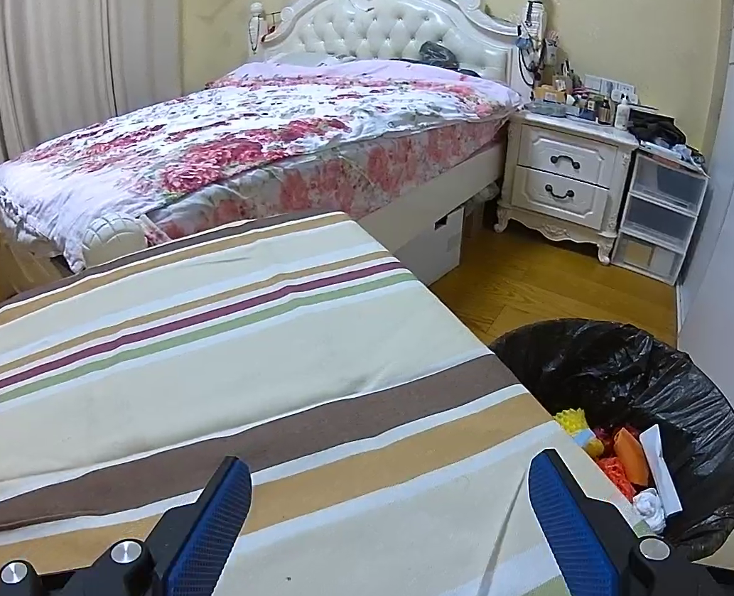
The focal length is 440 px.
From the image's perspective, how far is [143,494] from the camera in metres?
0.185

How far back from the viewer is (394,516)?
177 millimetres

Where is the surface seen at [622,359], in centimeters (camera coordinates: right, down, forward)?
(26.8, 5.9, 39.8)

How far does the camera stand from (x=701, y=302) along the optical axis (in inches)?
41.19

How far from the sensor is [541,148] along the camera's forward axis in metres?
1.613

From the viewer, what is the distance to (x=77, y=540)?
0.158 metres

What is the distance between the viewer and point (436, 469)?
0.197 m

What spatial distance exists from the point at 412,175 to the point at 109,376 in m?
1.025

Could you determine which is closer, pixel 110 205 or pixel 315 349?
pixel 315 349

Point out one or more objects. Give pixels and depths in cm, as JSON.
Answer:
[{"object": "striped bench", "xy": [170, 413], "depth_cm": 23.1}, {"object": "trash bin", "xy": [703, 384], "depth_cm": 32.9}]

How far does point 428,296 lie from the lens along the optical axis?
0.318 m

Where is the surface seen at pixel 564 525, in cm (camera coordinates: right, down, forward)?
(4.5, 5.1, 8.3)

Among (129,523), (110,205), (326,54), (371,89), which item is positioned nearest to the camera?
(129,523)

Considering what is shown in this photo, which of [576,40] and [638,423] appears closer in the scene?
[638,423]

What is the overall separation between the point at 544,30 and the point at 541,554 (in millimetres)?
2183

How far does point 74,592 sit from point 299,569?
0.394 feet

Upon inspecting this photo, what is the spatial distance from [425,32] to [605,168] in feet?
3.814

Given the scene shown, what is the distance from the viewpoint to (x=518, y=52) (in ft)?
5.784
